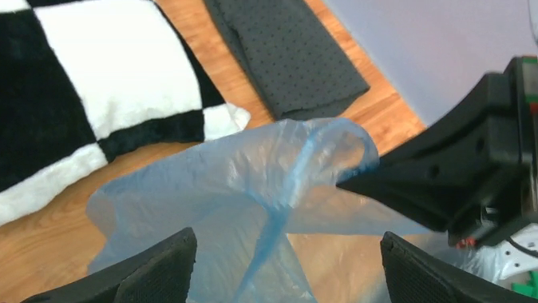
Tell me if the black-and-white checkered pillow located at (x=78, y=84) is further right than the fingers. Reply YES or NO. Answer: NO
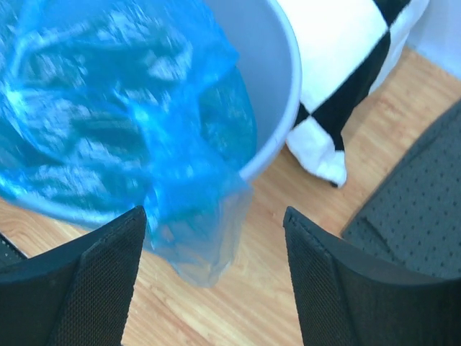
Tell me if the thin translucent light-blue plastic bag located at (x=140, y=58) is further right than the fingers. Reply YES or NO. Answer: NO
